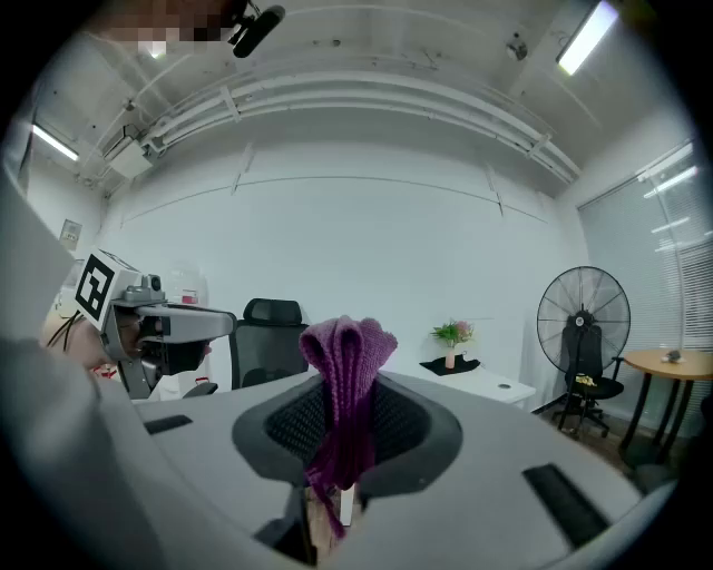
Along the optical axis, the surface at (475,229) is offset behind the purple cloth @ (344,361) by 114 centimeters.
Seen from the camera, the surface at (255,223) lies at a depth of 120 centimeters.
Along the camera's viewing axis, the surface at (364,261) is 117 centimeters out.
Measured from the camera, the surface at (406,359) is 107 centimeters away.
